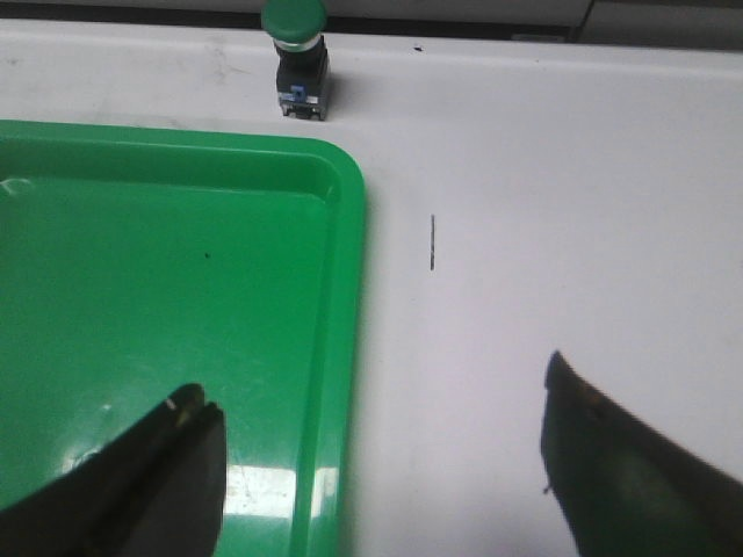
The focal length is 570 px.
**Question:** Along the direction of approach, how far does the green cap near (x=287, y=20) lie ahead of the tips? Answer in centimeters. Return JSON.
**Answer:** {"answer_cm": 25.6}

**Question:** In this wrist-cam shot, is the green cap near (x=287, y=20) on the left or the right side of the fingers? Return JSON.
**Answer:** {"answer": "left"}

